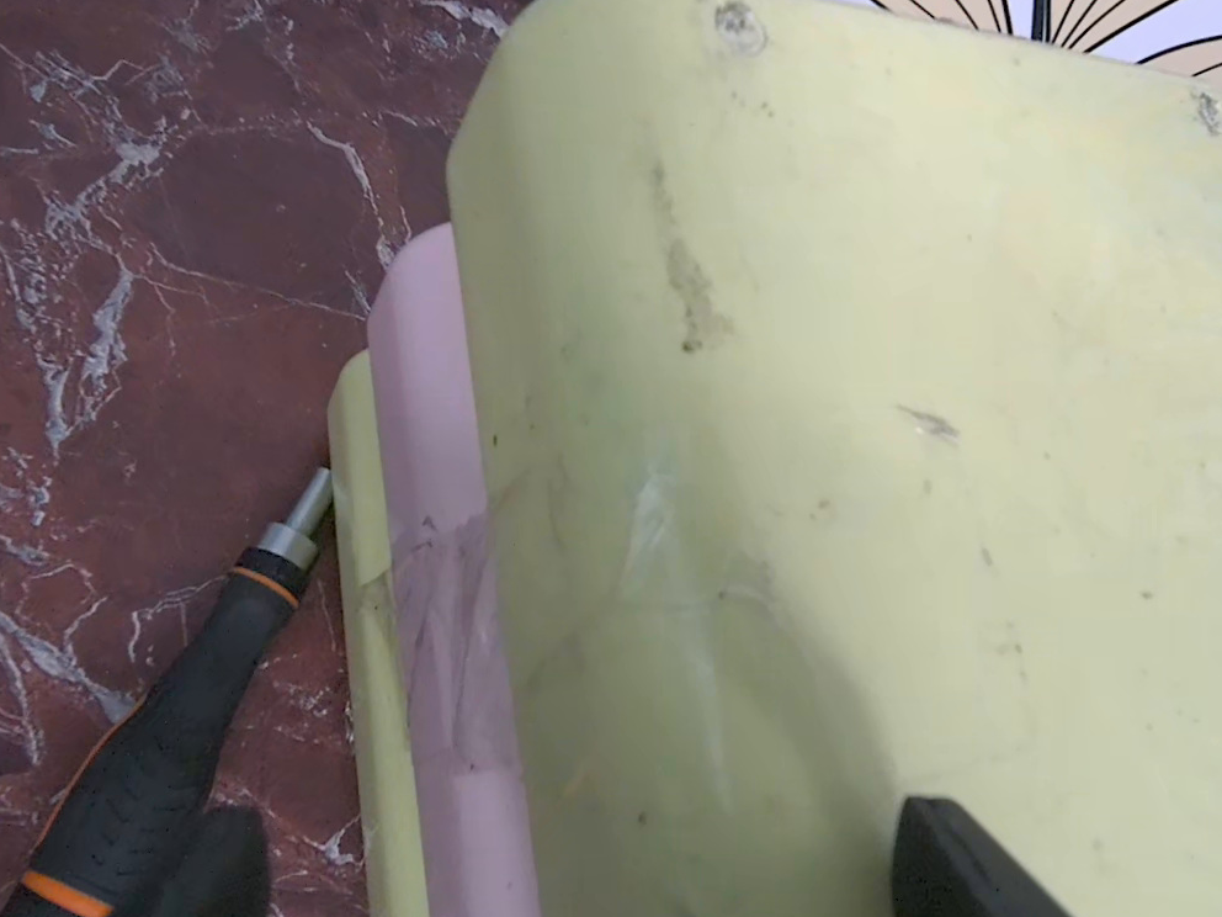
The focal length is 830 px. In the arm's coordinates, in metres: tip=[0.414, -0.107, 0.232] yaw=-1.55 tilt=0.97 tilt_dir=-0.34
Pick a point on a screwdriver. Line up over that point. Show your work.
Screwdriver: pixel (138, 789)
Where the gripper would land: (557, 834)
Gap right in the picture ≈ -0.042 m
Gap up in the picture ≈ 0.001 m
Picture right, in the arm's axes = (cos(yaw), sin(yaw)) = (cos(-1.55), sin(-1.55)) = (0.021, -1.000)
Picture up, in the arm's axes = (-sin(yaw), cos(yaw)) = (1.000, 0.021)
Move = gap right × picture right + gap up × picture up = -0.042 × (0.021, -1.000) + 0.001 × (1.000, 0.021) = (0.000, 0.042) m
Goal = tip + move = (0.414, -0.107) + (0.000, 0.042) = (0.414, -0.065) m
Distance to move = √(0.000² + 0.042²) = 0.042 m
Already lined up (within 0.02 m)? 0.042 ≥ 0.02, so no
